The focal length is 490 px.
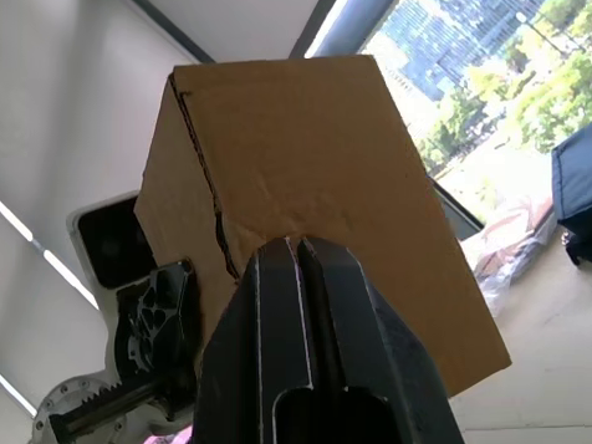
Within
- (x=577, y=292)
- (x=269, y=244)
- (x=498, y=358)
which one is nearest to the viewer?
(x=269, y=244)

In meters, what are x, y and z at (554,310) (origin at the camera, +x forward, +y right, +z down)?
(0.540, 0.278, 0.095)

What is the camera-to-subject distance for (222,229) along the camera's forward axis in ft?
0.375

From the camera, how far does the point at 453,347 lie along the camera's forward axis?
4.99 inches

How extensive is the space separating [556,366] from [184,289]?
1.417 ft

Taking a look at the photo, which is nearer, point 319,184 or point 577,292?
point 319,184

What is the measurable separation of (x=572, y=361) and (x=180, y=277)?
423mm

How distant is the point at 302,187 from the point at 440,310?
4.8 centimetres

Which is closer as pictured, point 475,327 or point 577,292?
point 475,327

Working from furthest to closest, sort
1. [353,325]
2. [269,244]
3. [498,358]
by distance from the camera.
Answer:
[498,358], [269,244], [353,325]

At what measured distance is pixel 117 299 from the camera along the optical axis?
22.6cm

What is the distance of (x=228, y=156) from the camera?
0.385 feet

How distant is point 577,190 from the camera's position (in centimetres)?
55.5

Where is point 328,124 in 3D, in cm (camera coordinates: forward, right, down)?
(13.4, 0.9, -2.7)

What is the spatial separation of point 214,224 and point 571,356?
44.8cm

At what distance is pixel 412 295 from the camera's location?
5.00 inches

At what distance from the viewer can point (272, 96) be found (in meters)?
0.129

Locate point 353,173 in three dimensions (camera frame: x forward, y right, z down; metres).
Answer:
(0.132, 0.015, -0.013)

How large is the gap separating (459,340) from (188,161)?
0.274ft

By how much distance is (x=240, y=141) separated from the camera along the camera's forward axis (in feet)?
0.394

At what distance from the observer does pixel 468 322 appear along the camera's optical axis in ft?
0.433

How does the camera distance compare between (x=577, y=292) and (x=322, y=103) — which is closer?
(x=322, y=103)
